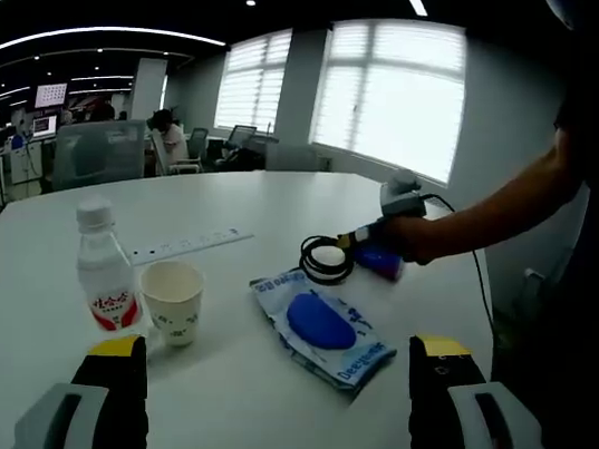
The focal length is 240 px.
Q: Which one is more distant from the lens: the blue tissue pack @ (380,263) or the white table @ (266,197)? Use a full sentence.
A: For the blue tissue pack @ (380,263) versus the white table @ (266,197), the deeper object is the white table.
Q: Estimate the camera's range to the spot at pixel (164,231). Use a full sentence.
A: The distance between the camera and the spot at pixel (164,231) comes out to 44.9 cm.
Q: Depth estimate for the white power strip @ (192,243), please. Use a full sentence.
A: The range from the camera to the white power strip @ (192,243) is 42.6 cm.
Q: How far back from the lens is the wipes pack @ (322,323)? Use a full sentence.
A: Seen from the camera, the wipes pack @ (322,323) lies at a depth of 28.3 cm.
